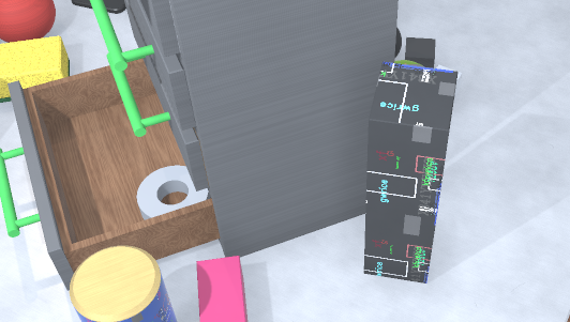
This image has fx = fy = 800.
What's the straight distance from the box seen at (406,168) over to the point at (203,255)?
25.9 cm
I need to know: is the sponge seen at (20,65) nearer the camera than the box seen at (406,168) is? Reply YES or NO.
NO
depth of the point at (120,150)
88.8 cm
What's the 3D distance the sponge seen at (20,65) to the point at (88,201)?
21.0 cm
